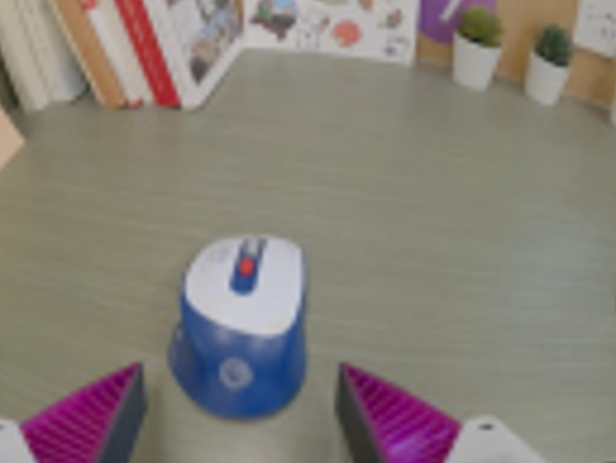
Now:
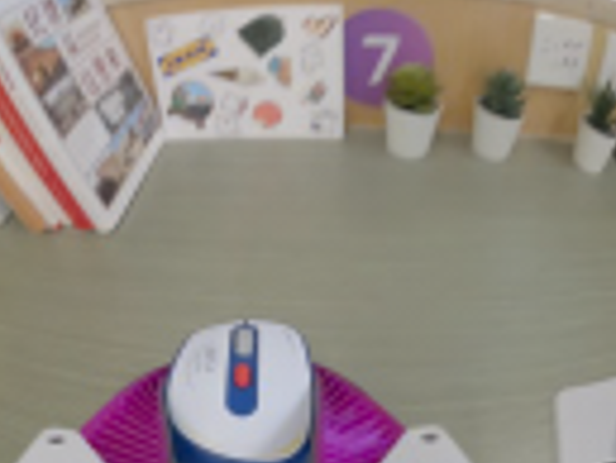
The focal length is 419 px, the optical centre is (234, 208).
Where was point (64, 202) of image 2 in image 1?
[153, 73]
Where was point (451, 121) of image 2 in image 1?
[506, 67]
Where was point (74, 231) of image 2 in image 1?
[153, 108]
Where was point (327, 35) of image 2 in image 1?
out of view
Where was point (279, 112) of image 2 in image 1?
[357, 32]
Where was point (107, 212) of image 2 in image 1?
[196, 88]
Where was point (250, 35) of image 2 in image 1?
out of view
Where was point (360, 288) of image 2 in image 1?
[443, 174]
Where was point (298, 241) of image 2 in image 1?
[382, 131]
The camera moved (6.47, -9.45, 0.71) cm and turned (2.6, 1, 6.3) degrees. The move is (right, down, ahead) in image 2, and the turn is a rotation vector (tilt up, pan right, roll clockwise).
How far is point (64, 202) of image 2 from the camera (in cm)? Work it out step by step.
Match in image 1: (153, 73)
Lens distortion: too large to triangulate
Estimated depth ≈ 37.3 cm
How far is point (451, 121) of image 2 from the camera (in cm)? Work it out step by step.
Match in image 1: (506, 67)
Lens distortion: too large to triangulate
Estimated depth ≈ 43.6 cm
